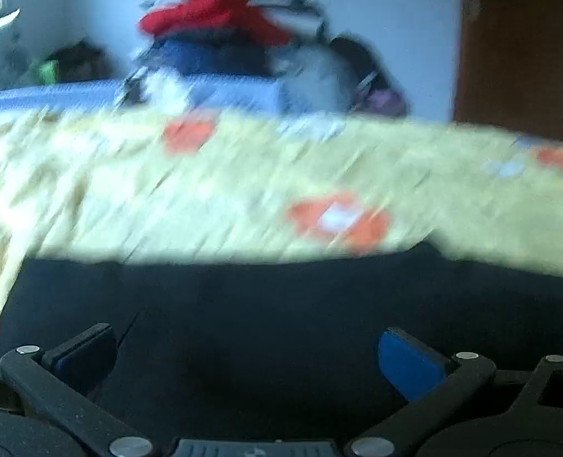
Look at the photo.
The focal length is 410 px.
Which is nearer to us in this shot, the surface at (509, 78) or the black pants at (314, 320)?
That would be the black pants at (314, 320).
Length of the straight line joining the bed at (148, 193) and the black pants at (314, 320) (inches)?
I get 9.6 in.
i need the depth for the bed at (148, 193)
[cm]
Somewhere near 38.9 cm.
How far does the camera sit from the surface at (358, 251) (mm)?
That's 277 mm.
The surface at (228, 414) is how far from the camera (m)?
Roughly 0.164 m from the viewpoint.
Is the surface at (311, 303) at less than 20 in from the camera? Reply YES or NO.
YES
